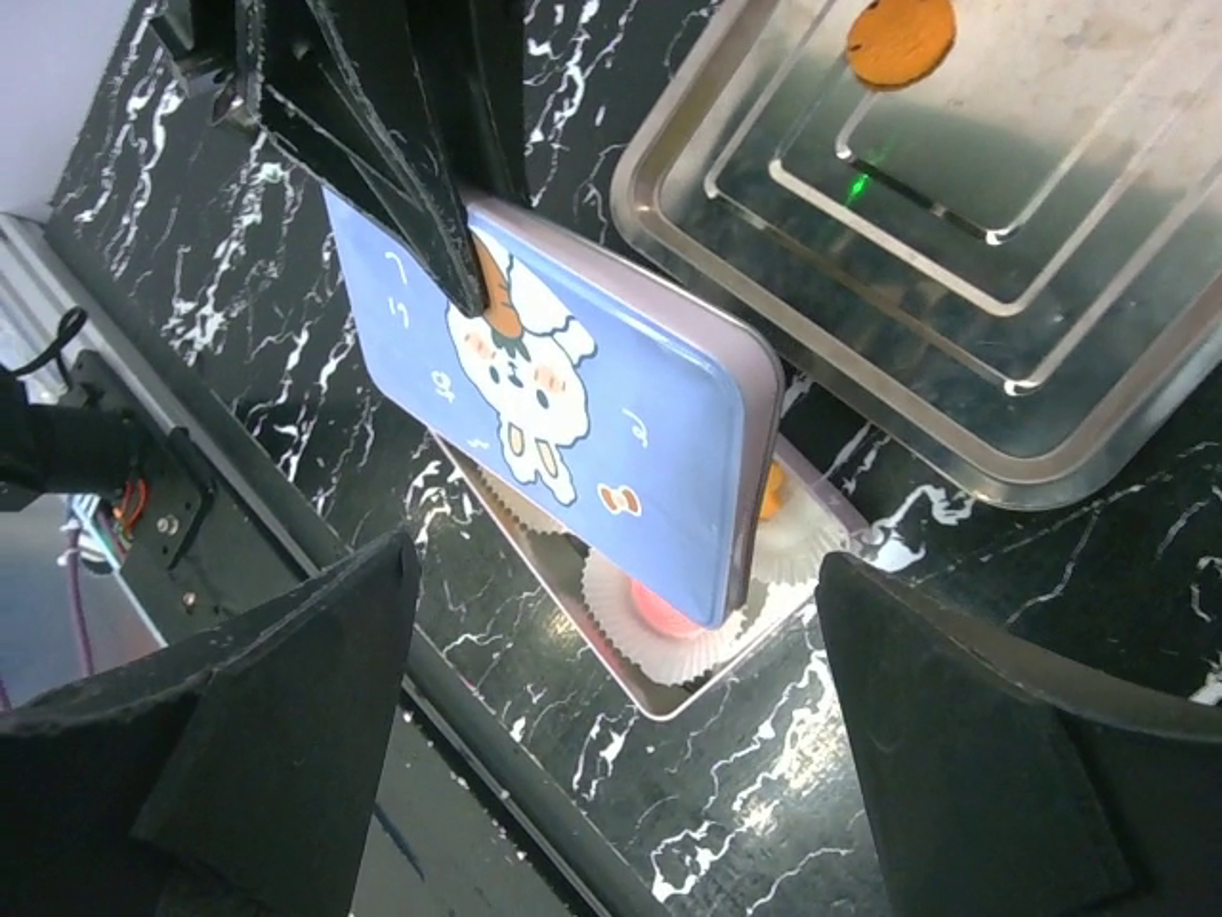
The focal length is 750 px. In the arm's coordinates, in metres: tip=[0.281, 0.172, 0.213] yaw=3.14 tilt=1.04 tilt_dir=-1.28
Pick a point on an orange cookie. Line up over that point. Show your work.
Orange cookie: pixel (902, 39)
Going straight down, the gripper lands at: (714, 556)
Offset right in the picture ≈ 0.047 m
Offset up in the picture ≈ 0.216 m
Picture right, in the arm's axes = (cos(yaw), sin(yaw)) = (cos(3.14), sin(3.14)) = (-1.000, 0.002)
Picture up, in the arm's axes = (-sin(yaw), cos(yaw)) = (-0.002, -1.000)
Move = offset right × picture right + offset up × picture up = 0.047 × (-1.000, 0.002) + 0.216 × (-0.002, -1.000) = (-0.047, -0.216) m
Target = tip + move = (0.281, 0.172) + (-0.047, -0.216) = (0.234, -0.044) m
Distance to move = √((-0.047)² + (-0.216)²) = 0.221 m
Lined up already (within 0.02 m)? 0.221 ≥ 0.02, so no
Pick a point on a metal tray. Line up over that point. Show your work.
Metal tray: pixel (982, 247)
Going straight down, the gripper lands at: (714, 556)
Offset right in the picture ≈ 0.072 m
Offset up in the picture ≈ 0.123 m
Picture right, in the arm's axes = (cos(yaw), sin(yaw)) = (cos(3.14), sin(3.14)) = (-1.000, 0.002)
Picture up, in the arm's axes = (-sin(yaw), cos(yaw)) = (-0.002, -1.000)
Move = offset right × picture right + offset up × picture up = 0.072 × (-1.000, 0.002) + 0.123 × (-0.002, -1.000) = (-0.072, -0.123) m
Target = tip + move = (0.281, 0.172) + (-0.072, -0.123) = (0.209, 0.049) m
Distance to move = √((-0.072)² + (-0.123)²) = 0.143 m
Lined up already (within 0.02 m)? 0.143 ≥ 0.02, so no
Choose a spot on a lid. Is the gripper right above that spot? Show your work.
Lid: pixel (600, 390)
Going straight down, the gripper lands at: (714, 556)
Offset right in the picture ≈ -0.023 m
Offset up in the picture ≈ 0.044 m
Picture right, in the arm's axes = (cos(yaw), sin(yaw)) = (cos(3.14), sin(3.14)) = (-1.000, 0.002)
Picture up, in the arm's axes = (-sin(yaw), cos(yaw)) = (-0.002, -1.000)
Move = offset right × picture right + offset up × picture up = -0.023 × (-1.000, 0.002) + 0.044 × (-0.002, -1.000) = (0.023, -0.044) m
Target = tip + move = (0.281, 0.172) + (0.023, -0.044) = (0.304, 0.128) m
Distance to move = √(0.023² + (-0.044)²) = 0.050 m
Lined up (within 0.02 m)? 0.050 ≥ 0.02, so no
